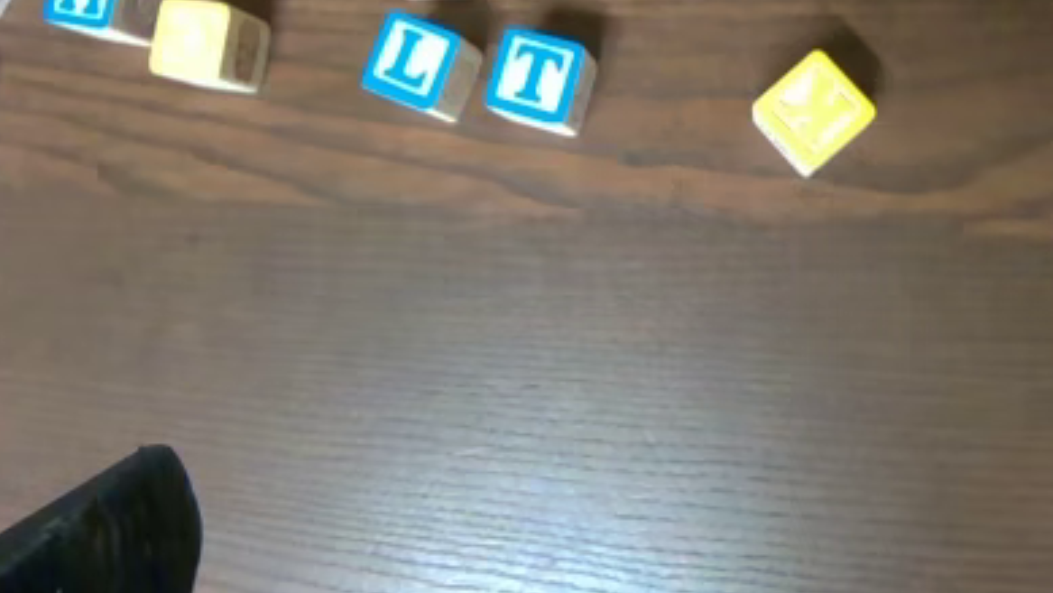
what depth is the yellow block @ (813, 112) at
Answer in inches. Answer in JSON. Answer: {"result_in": 11.5}
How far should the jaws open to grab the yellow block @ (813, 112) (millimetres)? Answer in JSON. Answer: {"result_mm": 32}
